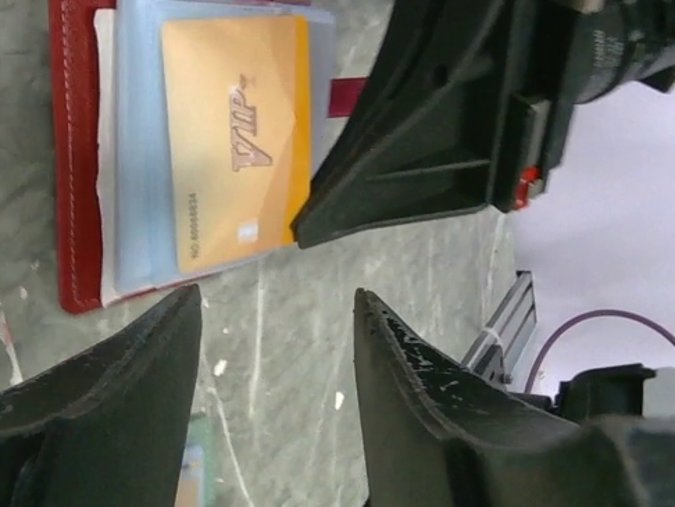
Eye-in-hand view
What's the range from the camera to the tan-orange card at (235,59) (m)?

Close to 0.190 m.

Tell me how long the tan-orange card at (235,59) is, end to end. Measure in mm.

About 83 mm.

